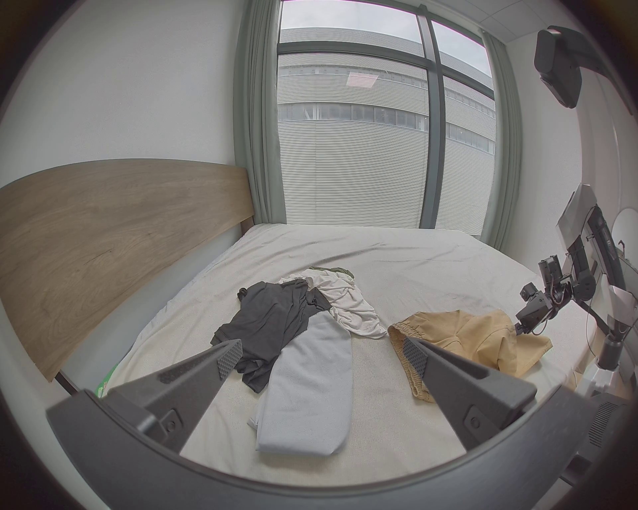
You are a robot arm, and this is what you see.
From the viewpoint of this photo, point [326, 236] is 112.5 cm away.
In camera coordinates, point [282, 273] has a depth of 66.9 cm.
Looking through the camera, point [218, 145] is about 90.7 cm away.
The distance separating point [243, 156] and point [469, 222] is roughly 225.2 cm.
